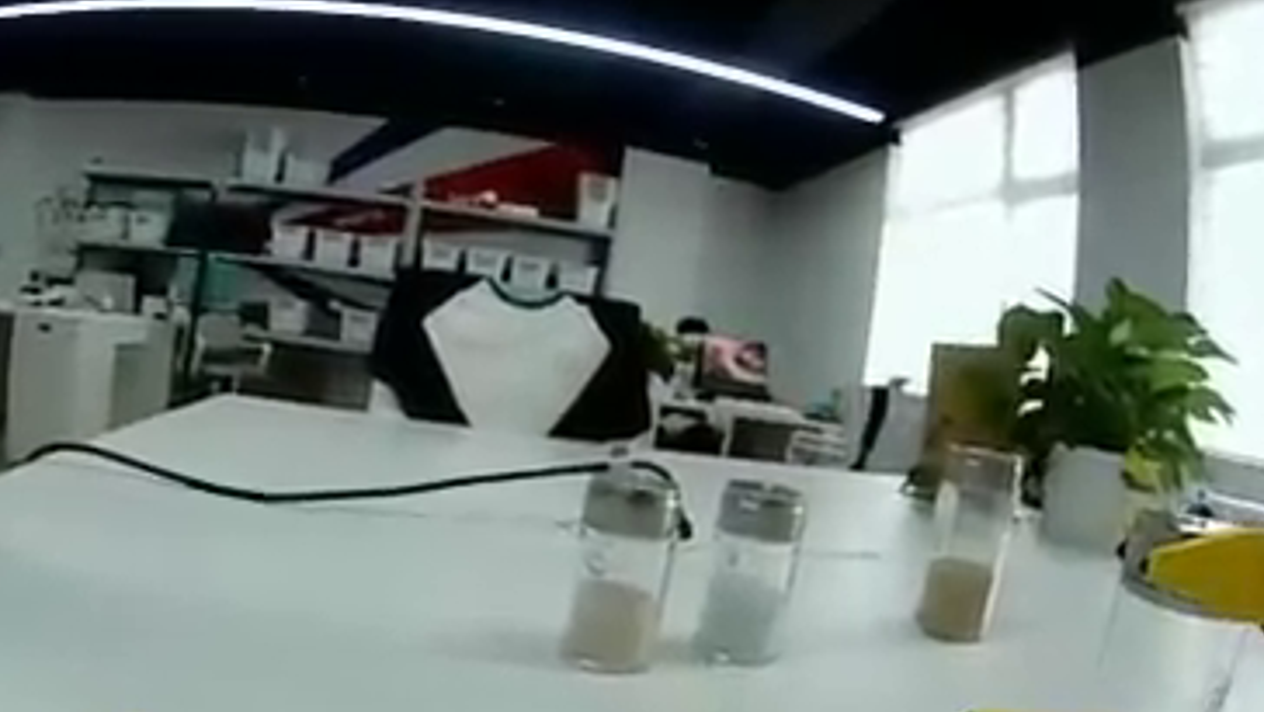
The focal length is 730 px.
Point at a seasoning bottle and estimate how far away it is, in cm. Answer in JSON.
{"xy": [630, 512], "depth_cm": 32.2}
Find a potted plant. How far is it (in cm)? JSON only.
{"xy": [1116, 380], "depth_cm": 76.0}
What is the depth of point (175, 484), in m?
0.51
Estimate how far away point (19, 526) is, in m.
0.35
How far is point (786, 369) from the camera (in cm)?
489.4
